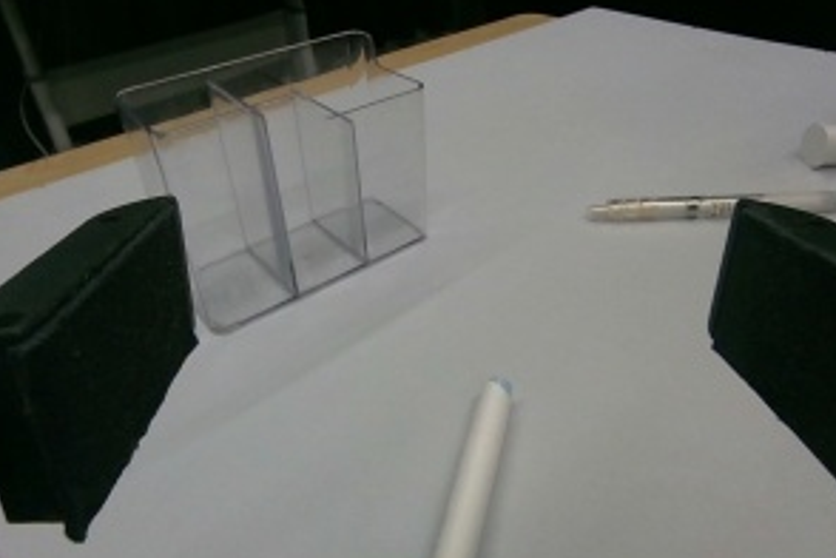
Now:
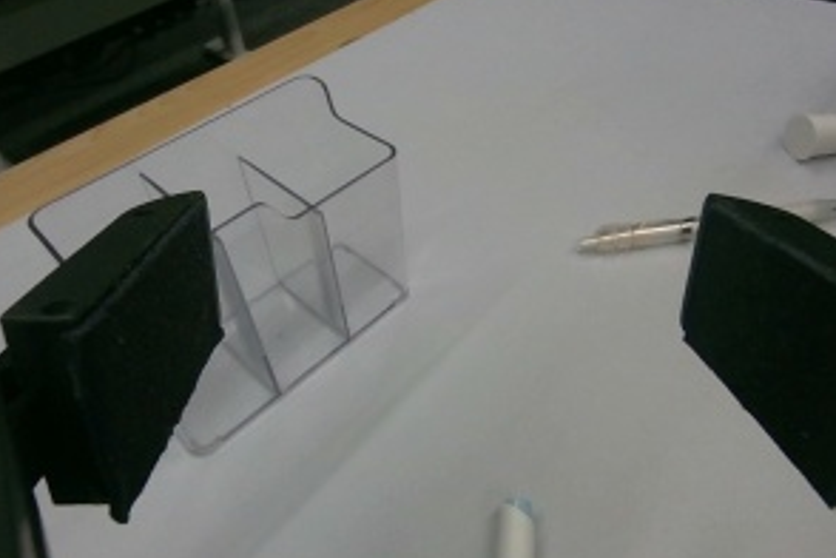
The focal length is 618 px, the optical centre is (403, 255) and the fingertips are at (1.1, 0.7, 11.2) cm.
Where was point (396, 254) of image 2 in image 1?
[420, 208]
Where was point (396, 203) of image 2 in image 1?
[421, 141]
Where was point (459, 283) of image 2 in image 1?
[474, 235]
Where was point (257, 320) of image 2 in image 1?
[290, 238]
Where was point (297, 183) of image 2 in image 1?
[330, 100]
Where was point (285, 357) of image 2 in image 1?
[308, 270]
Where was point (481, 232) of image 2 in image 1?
[501, 200]
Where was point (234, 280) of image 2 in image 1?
[274, 178]
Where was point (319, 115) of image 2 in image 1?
[359, 60]
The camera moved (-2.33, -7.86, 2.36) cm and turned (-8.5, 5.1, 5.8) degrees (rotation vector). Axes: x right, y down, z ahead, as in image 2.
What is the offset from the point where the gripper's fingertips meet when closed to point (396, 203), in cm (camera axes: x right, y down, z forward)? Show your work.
In image 1: (421, 141)
Lens distortion: small
Without the rotation = (421, 141) rotated by (8.5, -5.1, -5.8) degrees = (349, 44)
Shift in y = 44 − 203 = -159 px
Pixels from centre = 44 − 255 = -211 px
Depth = (focal length × move down − pixels from centre × move ahead) / shift = (618 × (-7.86) − (-211) × 2.36) / (-159) = (-4857.48 − (-497.96)) / (-159) = -4359.52 / (-159) = 27.4 cm
Right of the camera = (x − centre x) × depth / focal length = (396 − 403) × 27.4 / 618 = -0.3 cm
Down from the camera = (y − centre y) × depth / focal length = (203 − 255) × 27.4 / 618 = -2.3 cm
From the fingertips = (right, down, depth) − fingertips = (-0.3, -2.3, 27.4) − (1.1, 0.7, 11.2) = (-1.4, -3.0, 16.2) cm
Would closing now pinch that exact spot? no
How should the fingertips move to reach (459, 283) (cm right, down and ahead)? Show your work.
In image 1: (474, 235)
Lens distortion: small
Without the rotation = (474, 235) rotated by (8.5, -5.1, -5.8) degrees = (412, 138)
Shift in y = 138 − 283 = -145 px
Pixels from centre = 138 − 255 = -117 px
Depth = (focal length × move down − pixels from centre × move ahead) / shift = (618 × (-7.86) − (-117) × 2.36) / (-145) = (-4857.48 − (-276.12)) / (-145) = -4581.36 / (-145) = 31.6 cm
Right of the camera = (x − centre x) × depth / focal length = (459 − 403) × 31.6 / 618 = 2.9 cm
Down from the camera = (y − centre y) × depth / focal length = (283 − 255) × 31.6 / 618 = 1.4 cm
From the fingertips = (right, down, depth) − fingertips = (2.9, 1.4, 31.6) − (1.1, 0.7, 11.2) = (1.8, 0.7, 20.4) cm
Would closing now pinch that exact spot? no
